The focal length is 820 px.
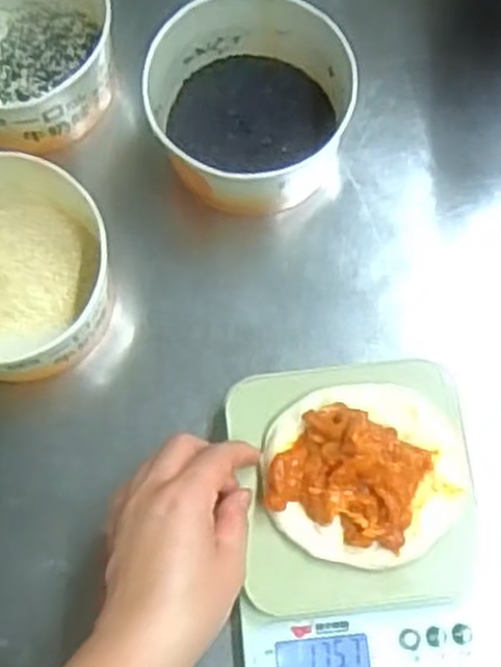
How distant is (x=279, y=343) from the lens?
0.54 metres

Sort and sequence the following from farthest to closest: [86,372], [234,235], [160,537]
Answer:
[234,235], [86,372], [160,537]

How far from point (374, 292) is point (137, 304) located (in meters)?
0.15

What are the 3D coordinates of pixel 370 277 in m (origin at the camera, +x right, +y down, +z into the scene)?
(0.080, -0.037, 0.546)

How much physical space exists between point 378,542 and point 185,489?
4.66 inches

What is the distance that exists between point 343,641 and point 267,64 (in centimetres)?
38.2

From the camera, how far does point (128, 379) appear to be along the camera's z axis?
1.711 ft

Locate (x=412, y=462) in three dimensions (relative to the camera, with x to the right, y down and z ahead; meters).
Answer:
(0.089, 0.071, 0.445)

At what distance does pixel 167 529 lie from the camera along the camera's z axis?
388 millimetres

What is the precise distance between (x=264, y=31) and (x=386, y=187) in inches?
5.16

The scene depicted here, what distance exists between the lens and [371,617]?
0.46 metres

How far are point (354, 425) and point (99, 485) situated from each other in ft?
0.56

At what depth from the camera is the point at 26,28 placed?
59.6 centimetres

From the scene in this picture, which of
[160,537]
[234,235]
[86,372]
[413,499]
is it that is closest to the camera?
[160,537]

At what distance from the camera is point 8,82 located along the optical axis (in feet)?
1.92

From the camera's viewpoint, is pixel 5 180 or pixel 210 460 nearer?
pixel 210 460

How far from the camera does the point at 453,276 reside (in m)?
0.54

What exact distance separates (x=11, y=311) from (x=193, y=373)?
0.12m

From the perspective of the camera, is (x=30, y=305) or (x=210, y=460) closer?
(x=210, y=460)

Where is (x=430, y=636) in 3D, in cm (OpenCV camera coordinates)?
(10.2, 17.2, 45.6)

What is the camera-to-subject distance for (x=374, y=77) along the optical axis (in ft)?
1.92

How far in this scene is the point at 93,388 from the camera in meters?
0.51

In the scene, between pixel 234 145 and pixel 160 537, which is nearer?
pixel 160 537
